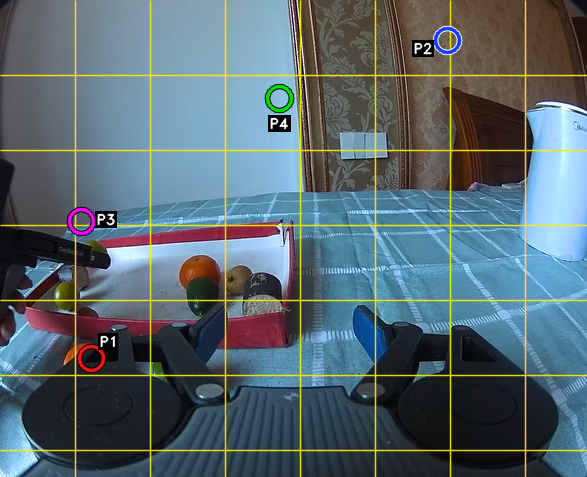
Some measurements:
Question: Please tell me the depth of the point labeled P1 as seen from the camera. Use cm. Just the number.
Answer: 6.2

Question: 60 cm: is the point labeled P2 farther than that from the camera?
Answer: Yep

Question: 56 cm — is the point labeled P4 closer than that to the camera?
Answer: Nope

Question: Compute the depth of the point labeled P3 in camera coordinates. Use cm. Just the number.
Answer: 83.2

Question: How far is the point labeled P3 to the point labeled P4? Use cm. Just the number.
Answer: 86.4

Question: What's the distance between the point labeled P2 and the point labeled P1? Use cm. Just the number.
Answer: 141.2

